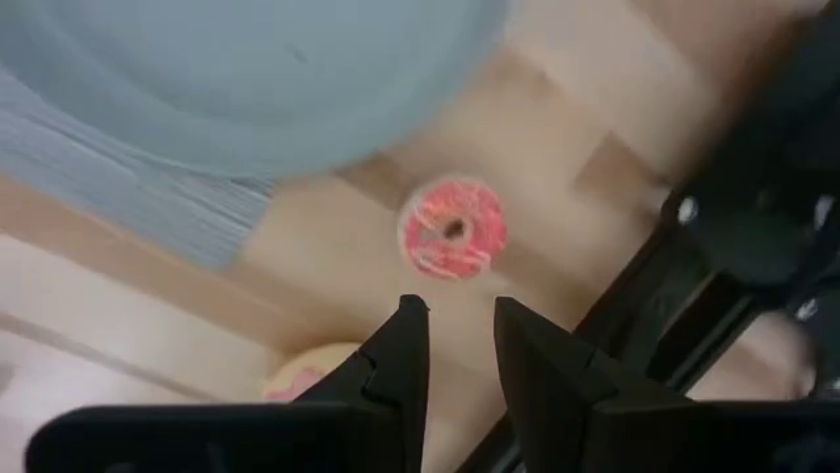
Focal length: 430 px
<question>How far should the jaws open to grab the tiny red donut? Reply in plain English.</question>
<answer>49mm or so.</answer>
